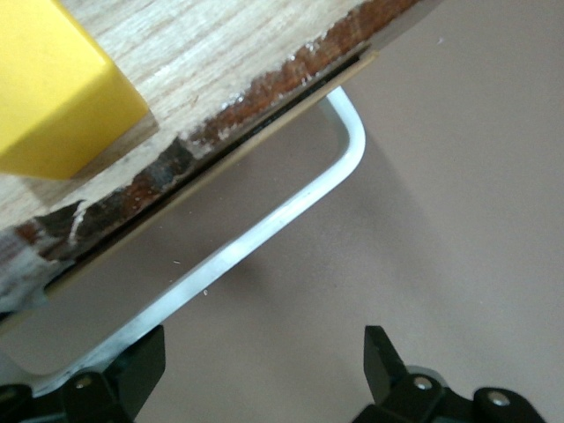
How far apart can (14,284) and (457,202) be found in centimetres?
30.9

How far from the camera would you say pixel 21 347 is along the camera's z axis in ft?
0.815

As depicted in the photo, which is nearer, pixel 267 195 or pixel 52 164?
pixel 52 164

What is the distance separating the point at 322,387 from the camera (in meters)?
0.281

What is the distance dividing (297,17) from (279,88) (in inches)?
3.18

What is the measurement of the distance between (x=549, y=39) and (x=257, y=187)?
30.3cm

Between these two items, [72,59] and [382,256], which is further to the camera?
[382,256]

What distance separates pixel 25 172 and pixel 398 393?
13.3 centimetres

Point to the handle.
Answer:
(265, 228)

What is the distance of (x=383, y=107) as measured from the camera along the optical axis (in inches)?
11.42

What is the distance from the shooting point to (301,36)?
0.153 m

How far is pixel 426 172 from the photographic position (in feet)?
0.970

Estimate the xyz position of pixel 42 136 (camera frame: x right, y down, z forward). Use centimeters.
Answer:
(-6.9, -2.3, 9.7)

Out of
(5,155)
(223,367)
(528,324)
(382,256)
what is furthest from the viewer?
(528,324)

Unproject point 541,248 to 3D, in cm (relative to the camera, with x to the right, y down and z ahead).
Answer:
(23.7, 3.1, 31.3)

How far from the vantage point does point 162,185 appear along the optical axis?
3.81 inches

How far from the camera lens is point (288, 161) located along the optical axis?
0.278 metres

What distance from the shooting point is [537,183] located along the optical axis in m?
0.312
